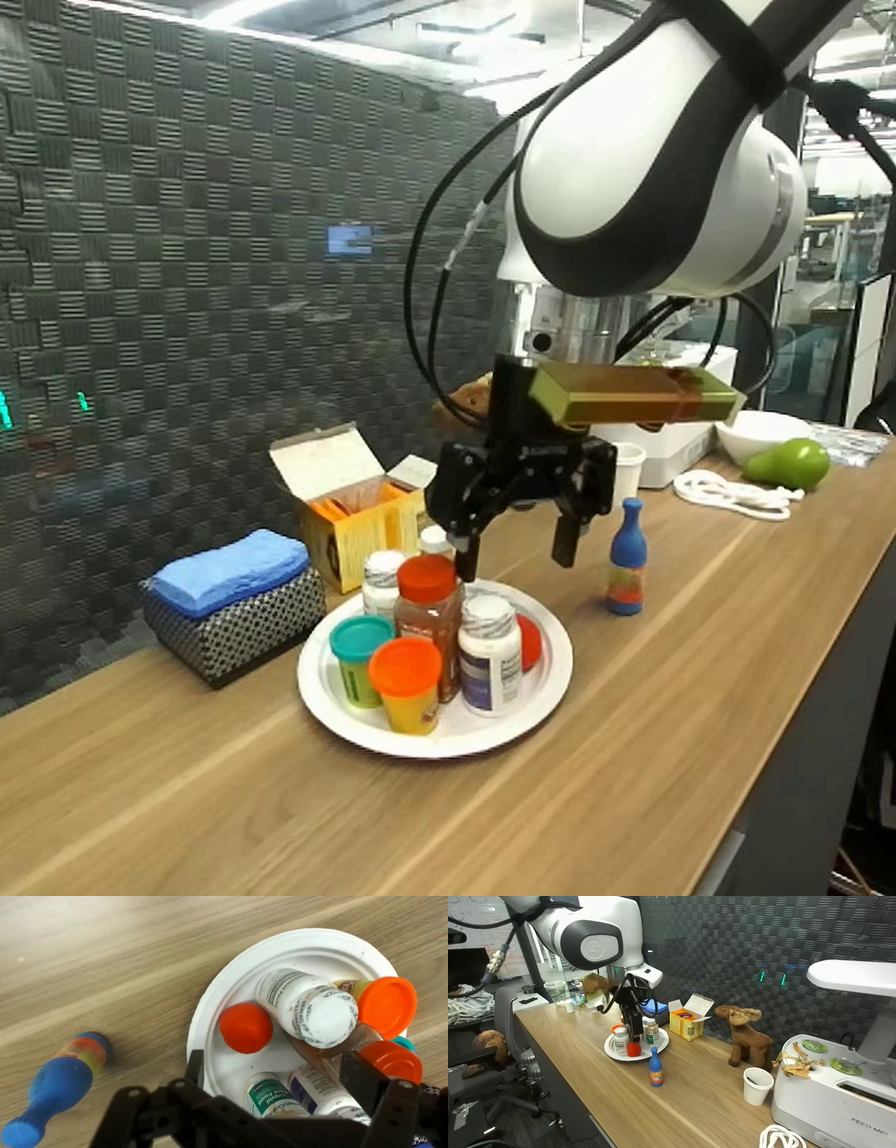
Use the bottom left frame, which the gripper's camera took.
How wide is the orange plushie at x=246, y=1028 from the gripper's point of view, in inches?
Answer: approximately 1.7 in
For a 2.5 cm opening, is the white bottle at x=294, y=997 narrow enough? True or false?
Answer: false
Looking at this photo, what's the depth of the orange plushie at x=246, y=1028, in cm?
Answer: approximately 19.9 cm
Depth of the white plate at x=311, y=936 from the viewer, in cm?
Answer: approximately 20.8 cm
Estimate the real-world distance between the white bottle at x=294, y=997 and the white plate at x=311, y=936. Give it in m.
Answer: approximately 0.071 m
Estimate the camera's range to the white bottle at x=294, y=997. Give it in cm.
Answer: approximately 16.8 cm
